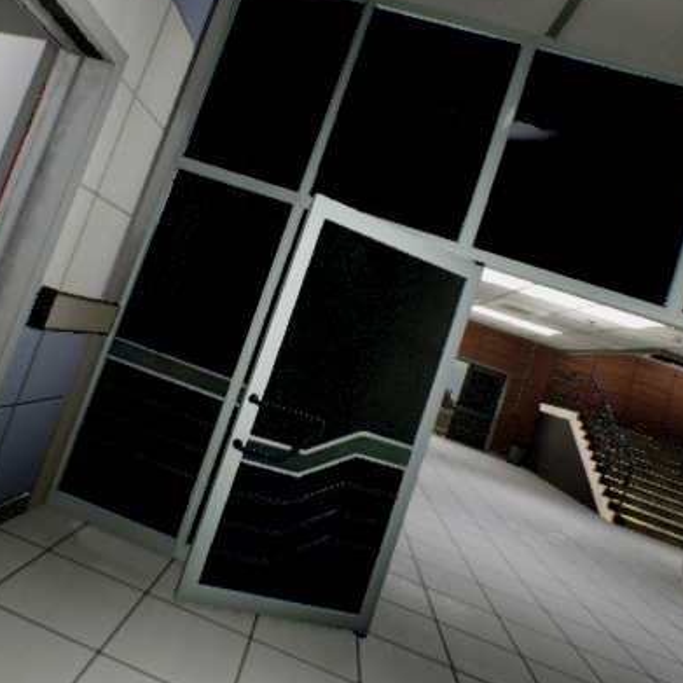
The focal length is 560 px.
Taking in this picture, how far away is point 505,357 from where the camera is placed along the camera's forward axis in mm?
16112

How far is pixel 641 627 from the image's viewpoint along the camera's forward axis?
16.8 feet

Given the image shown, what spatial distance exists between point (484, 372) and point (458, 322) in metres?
13.8

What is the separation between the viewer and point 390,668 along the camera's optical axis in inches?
111

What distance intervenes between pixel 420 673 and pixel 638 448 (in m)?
12.2

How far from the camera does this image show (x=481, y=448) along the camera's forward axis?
16.3 meters

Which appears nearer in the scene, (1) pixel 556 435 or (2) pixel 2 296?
(2) pixel 2 296

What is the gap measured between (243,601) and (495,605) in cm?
222

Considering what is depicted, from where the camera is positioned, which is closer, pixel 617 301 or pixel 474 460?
pixel 617 301

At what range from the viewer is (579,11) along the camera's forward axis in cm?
276

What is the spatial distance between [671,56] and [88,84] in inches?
113

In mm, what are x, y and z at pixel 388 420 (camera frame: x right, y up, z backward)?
(220, -378, -2945)

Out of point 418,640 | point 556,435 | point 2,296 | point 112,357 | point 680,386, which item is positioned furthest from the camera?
point 680,386

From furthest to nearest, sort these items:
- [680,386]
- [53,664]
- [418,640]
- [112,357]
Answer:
[680,386]
[418,640]
[112,357]
[53,664]

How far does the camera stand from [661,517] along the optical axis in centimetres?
1147

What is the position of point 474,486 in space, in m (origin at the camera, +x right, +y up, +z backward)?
(2.00, -2.18, -9.30)

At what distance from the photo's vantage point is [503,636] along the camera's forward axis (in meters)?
3.75

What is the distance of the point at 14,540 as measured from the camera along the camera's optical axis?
2523 millimetres

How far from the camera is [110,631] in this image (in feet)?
7.24

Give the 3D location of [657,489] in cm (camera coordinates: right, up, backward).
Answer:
(617, -283, -1226)

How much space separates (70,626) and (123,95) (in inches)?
85.2

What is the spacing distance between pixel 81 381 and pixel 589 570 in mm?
5751

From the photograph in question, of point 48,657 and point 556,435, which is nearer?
point 48,657
